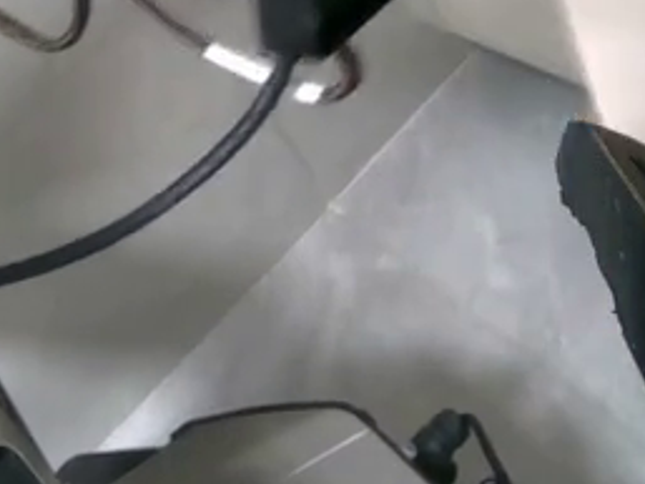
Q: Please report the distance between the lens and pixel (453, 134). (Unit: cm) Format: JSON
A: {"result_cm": 100.0}
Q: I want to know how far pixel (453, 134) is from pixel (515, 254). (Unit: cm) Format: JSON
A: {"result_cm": 17.7}
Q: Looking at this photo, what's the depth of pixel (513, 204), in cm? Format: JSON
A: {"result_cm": 92.9}
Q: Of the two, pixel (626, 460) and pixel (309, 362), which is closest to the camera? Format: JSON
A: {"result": "pixel (626, 460)"}
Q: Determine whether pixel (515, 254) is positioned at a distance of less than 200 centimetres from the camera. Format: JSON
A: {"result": true}
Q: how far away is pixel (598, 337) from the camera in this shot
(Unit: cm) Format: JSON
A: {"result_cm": 82.9}
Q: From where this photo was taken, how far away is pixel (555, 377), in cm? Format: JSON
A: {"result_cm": 82.7}
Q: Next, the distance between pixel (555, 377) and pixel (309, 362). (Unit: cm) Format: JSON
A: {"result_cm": 25.9}
